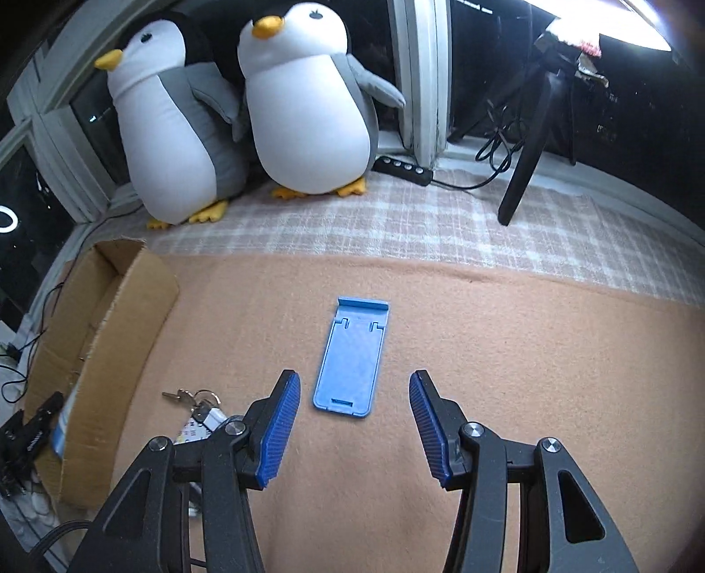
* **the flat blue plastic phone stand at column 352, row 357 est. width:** 3.7 centimetres
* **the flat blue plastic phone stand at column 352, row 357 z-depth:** 17.1 centimetres
